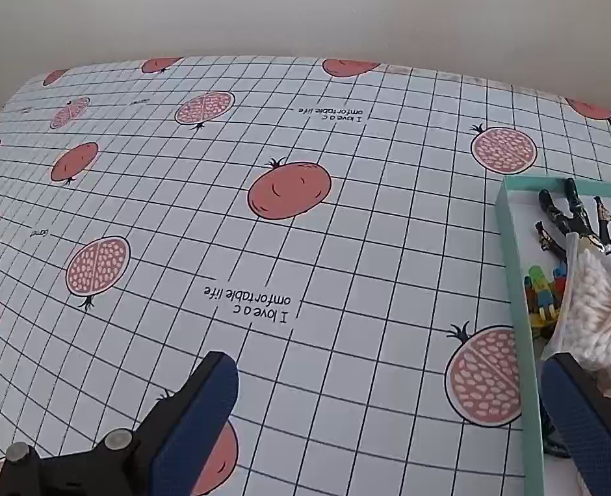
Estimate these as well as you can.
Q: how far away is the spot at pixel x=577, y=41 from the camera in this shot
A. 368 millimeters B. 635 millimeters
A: A
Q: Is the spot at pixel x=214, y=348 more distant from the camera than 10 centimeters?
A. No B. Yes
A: B
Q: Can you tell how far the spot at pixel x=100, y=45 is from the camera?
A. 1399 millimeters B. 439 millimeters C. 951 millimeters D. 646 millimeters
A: D
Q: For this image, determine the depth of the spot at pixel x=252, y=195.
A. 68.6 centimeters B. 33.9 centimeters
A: B
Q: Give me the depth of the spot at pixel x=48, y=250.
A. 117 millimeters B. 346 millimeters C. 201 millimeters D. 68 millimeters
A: B
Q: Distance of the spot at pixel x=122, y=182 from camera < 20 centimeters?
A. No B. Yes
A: A
